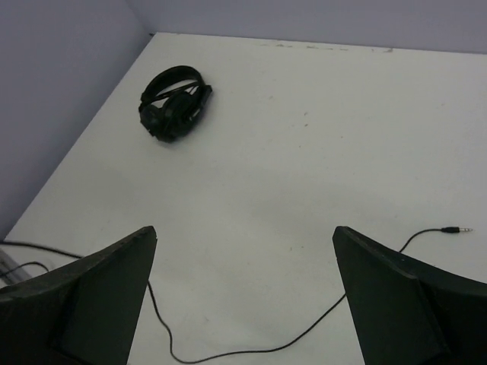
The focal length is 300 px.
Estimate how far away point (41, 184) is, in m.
0.77
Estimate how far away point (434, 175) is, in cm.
43.8
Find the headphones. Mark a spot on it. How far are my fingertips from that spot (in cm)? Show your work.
Where the fingertips would meet: at (243, 231), depth ≈ 14.9 cm
Headphones: at (170, 122), depth ≈ 58.9 cm
Forward = object depth - fingertip depth = 58.9 - 14.9 = 44.0 cm
Right of the fingertips ≈ -15.0 cm
Down from the fingertips ≈ -14.7 cm
Distance = √(forward² + right² + down²) = √(44.0² + (-15.0)² + (-14.7)²) = 48.8 cm
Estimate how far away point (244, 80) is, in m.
0.66
